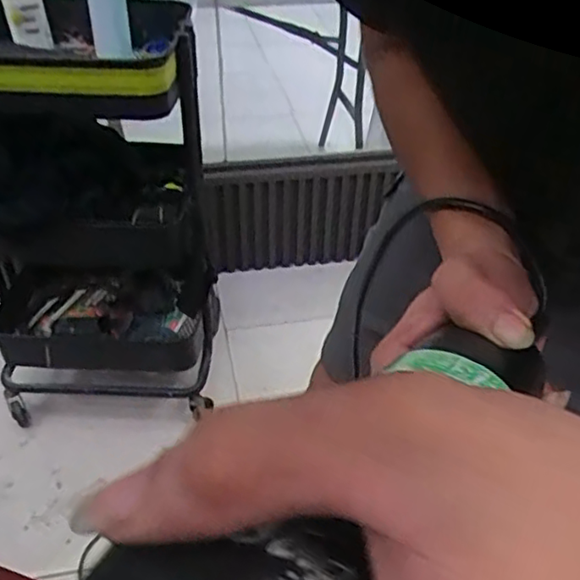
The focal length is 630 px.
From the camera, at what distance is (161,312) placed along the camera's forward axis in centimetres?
139.5

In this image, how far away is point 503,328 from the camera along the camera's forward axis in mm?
268

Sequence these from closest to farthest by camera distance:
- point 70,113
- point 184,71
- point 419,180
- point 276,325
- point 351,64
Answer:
point 419,180 → point 184,71 → point 70,113 → point 276,325 → point 351,64

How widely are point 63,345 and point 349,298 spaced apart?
718mm

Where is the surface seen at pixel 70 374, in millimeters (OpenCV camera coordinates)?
(-475, 185, 1366)

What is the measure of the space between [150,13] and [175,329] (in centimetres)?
60.9

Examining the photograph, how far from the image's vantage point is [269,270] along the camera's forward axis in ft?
5.93

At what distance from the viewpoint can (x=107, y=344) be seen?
1.34 m

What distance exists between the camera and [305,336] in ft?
5.80

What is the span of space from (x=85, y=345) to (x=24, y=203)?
1.069ft

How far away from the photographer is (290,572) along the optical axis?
110 mm

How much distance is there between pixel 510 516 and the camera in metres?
0.10

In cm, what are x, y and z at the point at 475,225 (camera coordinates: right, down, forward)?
(11.2, -3.8, 38.2)

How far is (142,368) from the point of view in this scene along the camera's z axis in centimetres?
135.0

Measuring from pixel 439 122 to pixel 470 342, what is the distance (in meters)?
0.21

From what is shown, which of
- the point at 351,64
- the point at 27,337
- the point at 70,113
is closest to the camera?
the point at 70,113

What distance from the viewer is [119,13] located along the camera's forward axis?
1.04 metres

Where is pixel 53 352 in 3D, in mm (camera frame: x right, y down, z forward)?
(-466, 125, 1249)

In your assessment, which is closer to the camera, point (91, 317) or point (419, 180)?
point (419, 180)

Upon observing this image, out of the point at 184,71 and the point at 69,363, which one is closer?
the point at 184,71

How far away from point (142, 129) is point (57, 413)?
2.202 ft

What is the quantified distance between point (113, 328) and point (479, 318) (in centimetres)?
117.7

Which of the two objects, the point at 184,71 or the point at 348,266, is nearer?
the point at 184,71
